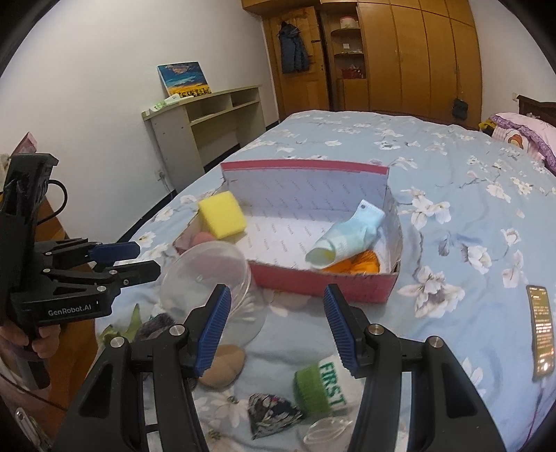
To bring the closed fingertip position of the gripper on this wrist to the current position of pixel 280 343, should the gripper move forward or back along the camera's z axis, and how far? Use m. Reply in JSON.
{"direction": "forward", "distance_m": 0.067}

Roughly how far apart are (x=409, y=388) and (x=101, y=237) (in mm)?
1552

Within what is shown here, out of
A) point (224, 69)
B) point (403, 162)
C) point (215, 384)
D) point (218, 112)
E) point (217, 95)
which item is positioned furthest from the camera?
point (224, 69)

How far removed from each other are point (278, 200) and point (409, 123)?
1029 mm

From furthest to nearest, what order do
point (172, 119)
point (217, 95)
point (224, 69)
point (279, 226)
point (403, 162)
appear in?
point (224, 69) → point (217, 95) → point (172, 119) → point (403, 162) → point (279, 226)

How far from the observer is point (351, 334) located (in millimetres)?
73

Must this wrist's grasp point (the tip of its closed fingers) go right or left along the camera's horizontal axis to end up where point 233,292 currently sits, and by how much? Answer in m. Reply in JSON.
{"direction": "left", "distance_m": 0.038}

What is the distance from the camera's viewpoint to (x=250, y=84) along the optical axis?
225.2cm

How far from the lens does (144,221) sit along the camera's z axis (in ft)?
4.319

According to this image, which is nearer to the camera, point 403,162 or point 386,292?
point 386,292

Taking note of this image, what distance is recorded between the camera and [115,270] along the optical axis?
5.06 inches

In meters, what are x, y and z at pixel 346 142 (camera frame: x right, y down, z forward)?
(0.220, -0.295, 0.628)

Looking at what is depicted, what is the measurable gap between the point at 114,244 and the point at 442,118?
3.099 metres

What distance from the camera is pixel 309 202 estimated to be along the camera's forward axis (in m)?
0.355

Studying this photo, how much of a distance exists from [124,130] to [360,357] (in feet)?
5.227

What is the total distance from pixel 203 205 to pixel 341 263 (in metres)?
0.210

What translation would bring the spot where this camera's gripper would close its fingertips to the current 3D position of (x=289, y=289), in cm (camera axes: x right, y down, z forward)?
(1.1, 2.7, 10.9)

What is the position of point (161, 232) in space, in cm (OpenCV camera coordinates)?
(-23.3, -0.2, 38.1)

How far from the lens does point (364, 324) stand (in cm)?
8.0

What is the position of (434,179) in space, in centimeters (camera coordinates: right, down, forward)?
(37.6, -13.1, 40.4)

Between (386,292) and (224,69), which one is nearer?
(386,292)

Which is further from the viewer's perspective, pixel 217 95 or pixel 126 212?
pixel 217 95

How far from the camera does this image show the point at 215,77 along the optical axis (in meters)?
1.670

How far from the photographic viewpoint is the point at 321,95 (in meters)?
2.596

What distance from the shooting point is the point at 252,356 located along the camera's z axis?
0.192 metres

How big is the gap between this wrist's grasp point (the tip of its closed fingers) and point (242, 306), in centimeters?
6.1

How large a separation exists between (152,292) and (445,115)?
311.6 cm
